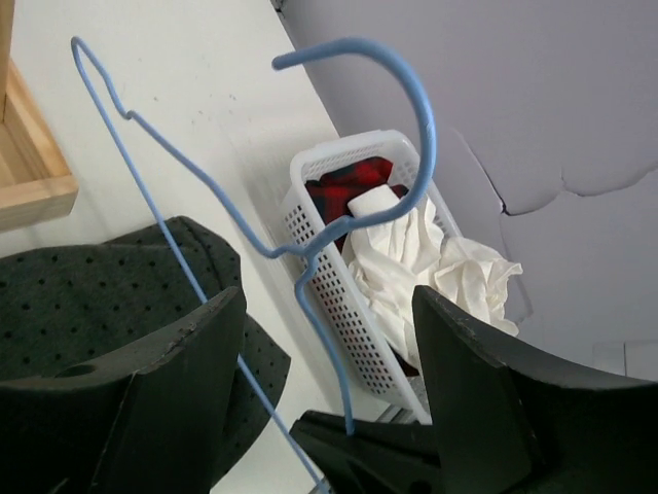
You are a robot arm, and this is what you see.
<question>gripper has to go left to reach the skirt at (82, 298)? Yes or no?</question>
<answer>Yes</answer>
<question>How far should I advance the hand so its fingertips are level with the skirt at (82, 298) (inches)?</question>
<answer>~3 in</answer>
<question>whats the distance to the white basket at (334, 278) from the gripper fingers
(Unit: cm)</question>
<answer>~31 cm</answer>
